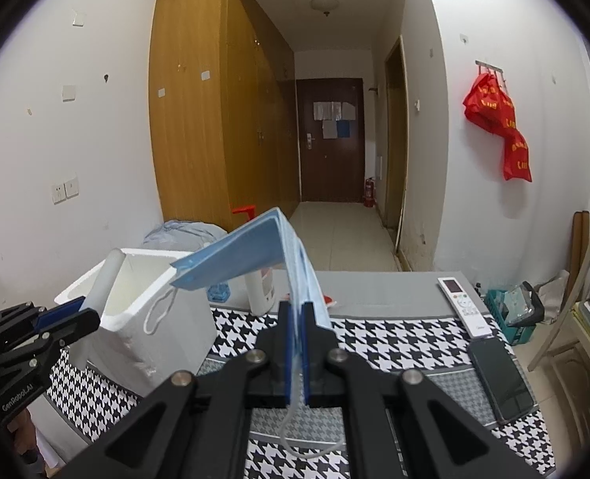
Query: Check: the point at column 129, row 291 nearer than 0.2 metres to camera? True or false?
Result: false
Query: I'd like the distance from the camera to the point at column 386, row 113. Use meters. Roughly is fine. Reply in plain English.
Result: That's 2.4 metres.
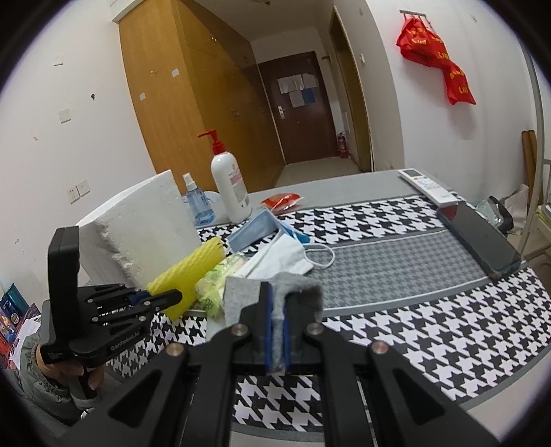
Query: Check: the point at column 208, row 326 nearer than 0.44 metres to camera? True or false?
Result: true
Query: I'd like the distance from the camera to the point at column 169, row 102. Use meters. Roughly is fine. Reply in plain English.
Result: That's 1.2 metres.
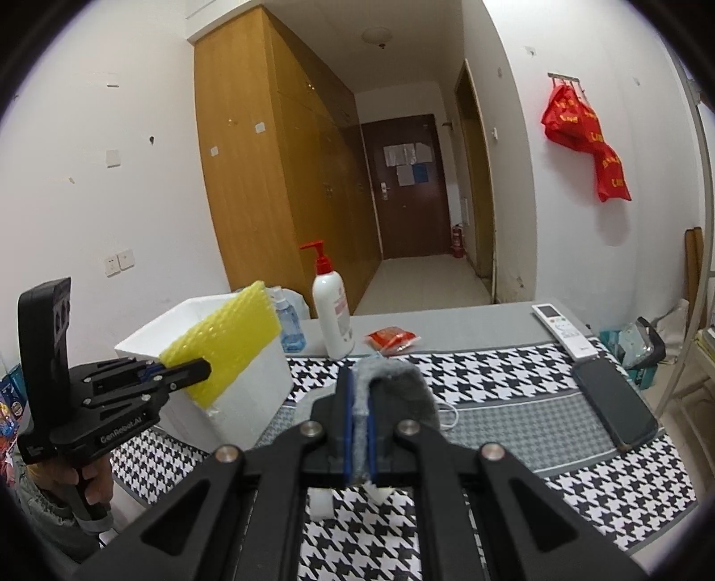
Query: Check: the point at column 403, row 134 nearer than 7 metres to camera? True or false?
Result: true
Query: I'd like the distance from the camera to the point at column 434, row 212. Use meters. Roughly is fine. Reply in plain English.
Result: That's 3.5 metres.
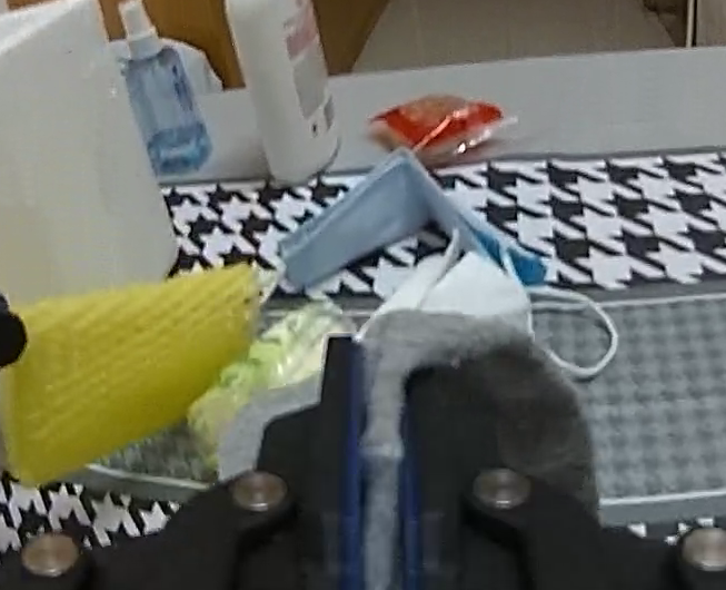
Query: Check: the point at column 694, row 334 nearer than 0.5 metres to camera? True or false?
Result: true
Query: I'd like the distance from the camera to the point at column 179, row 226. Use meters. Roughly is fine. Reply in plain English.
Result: That's 0.4 metres.
